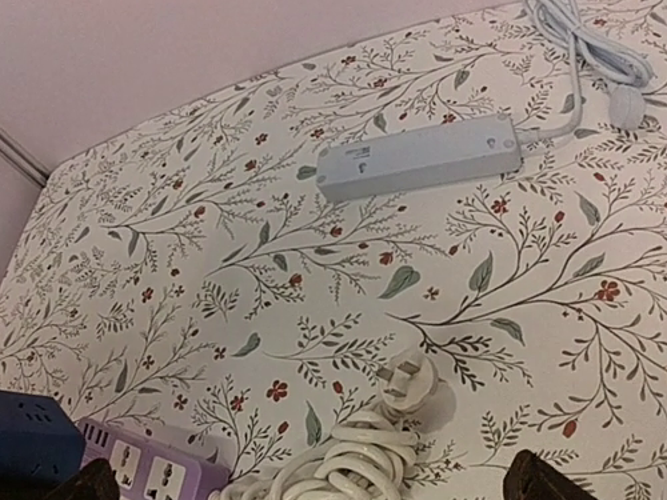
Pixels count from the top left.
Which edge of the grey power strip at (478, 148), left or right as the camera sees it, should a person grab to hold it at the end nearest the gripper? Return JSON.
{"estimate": "left"}
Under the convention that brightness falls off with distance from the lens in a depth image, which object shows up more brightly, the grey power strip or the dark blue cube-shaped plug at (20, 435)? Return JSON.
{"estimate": "the dark blue cube-shaped plug"}
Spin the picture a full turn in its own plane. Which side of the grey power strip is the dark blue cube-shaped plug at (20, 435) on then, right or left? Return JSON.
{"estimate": "left"}
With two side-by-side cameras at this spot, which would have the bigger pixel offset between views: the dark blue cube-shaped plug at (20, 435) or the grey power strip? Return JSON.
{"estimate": "the dark blue cube-shaped plug"}
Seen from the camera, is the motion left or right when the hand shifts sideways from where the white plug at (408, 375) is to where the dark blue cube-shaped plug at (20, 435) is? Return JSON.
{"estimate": "left"}
